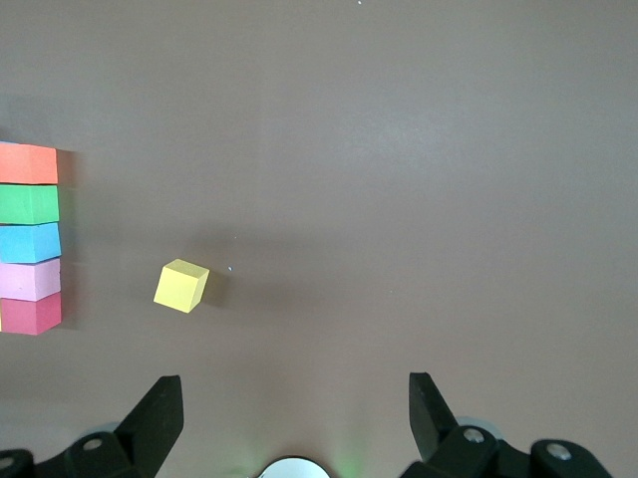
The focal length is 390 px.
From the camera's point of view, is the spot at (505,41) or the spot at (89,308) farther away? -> spot at (89,308)
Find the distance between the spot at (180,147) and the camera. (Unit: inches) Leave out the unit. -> 25.1
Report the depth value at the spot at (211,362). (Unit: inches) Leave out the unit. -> 27.6
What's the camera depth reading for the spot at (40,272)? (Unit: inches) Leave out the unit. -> 24.9
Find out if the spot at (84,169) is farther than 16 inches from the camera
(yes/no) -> Yes
